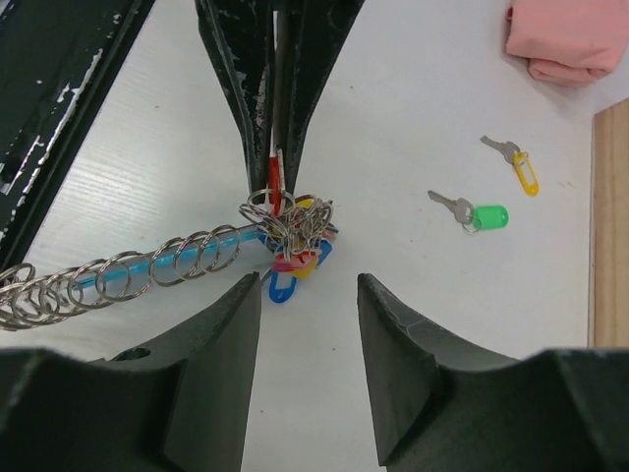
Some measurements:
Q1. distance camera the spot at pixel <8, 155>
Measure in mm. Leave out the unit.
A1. 241

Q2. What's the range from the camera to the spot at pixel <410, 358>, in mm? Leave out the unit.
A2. 75

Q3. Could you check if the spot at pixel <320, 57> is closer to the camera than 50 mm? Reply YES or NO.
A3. NO

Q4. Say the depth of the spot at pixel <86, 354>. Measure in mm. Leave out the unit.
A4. 235

